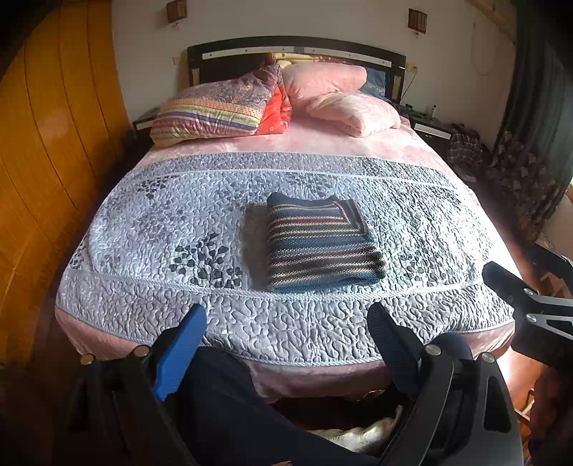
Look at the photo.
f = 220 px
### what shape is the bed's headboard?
wide with a gently curved top

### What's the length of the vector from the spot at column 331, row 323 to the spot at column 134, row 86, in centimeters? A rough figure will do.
Around 264 centimeters.

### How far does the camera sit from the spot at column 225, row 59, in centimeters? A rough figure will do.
Estimated at 133 centimeters.

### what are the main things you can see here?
bed, pillows, quilt, folded striped knit, wall lamps, curtain, robot arm

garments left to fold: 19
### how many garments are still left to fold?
there are 19 garments left to fold.

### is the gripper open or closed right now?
it's open

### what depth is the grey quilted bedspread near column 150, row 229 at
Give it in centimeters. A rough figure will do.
That's 58 centimeters.

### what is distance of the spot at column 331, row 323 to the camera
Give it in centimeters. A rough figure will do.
Approximately 43 centimeters.

